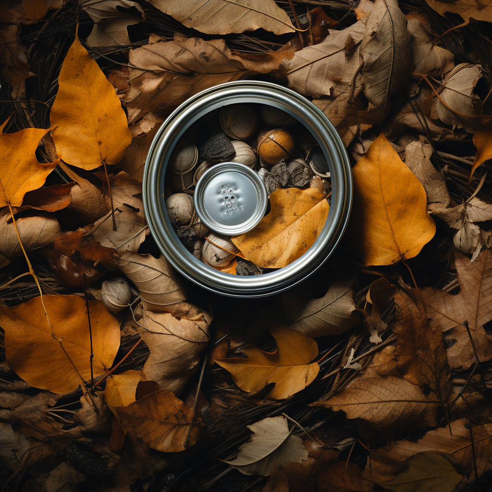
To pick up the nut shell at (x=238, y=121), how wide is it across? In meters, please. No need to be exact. About 0.02 m, judging by the image.
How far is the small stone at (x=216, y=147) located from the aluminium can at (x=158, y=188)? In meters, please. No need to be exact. roughly 0.04 m
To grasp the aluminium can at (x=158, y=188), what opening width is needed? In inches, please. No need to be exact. I'd say 4 in.
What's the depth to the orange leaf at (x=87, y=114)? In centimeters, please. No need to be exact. 21 cm, roughly.
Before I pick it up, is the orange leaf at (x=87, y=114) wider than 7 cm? nope
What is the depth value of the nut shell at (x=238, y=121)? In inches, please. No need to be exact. Roughly 9 in.
